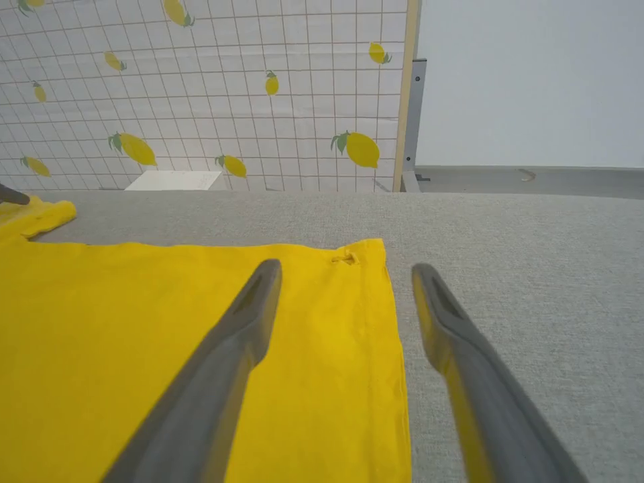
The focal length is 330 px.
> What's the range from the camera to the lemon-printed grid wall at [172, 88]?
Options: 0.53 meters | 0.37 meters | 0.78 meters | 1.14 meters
0.78 meters
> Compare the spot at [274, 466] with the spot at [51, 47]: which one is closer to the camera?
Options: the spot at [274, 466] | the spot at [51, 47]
the spot at [274, 466]
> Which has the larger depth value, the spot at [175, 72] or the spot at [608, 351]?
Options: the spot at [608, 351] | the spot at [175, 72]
the spot at [175, 72]
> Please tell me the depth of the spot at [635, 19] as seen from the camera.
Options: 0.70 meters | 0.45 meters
0.70 meters
